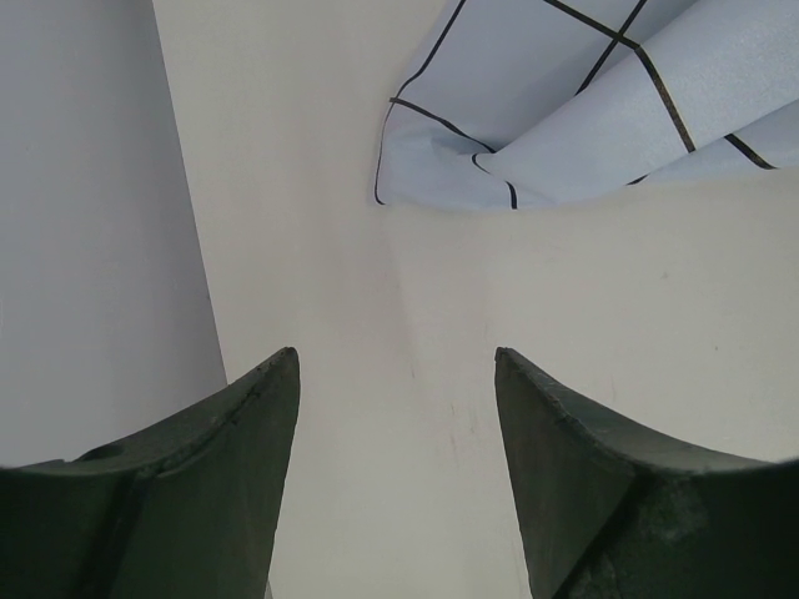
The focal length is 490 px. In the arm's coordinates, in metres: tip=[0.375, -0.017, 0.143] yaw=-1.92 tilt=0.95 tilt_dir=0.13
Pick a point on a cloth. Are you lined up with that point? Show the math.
Cloth: pixel (531, 102)
Spot straight below the gripper: (528, 321)
Gap right in the image ~ 0.004 m
Gap up in the image ~ 0.110 m
Image right, in the arm's axes = (cos(yaw), sin(yaw)) = (cos(-1.92), sin(-1.92)) = (-0.342, -0.940)
Image up, in the arm's axes = (-sin(yaw), cos(yaw)) = (0.940, -0.342)
Move = gap right * image right + gap up * image up = 0.004 * (-0.342, -0.940) + 0.110 * (0.940, -0.342) = (0.102, -0.041) m
Target = tip + move = (0.375, -0.017) + (0.102, -0.041) = (0.477, -0.058) m
Distance to move = sqrt(0.102**2 + (-0.041)**2) = 0.110 m
Lined up (within 0.02 m)? 0.110 >= 0.02, so no
